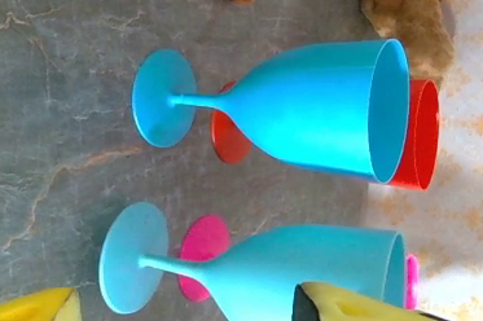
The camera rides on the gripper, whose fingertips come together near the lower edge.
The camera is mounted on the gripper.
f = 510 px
The red cup seen at (417, 163) sideways from the fingers: how far, in inches? Tell me briefly.
=> Around 6.9 inches right.
How much more forward travel do the fingers need to be level with the red cup seen at (417, 163), in inches? Tell me briefly.
=> About 10.7 inches, forward only.
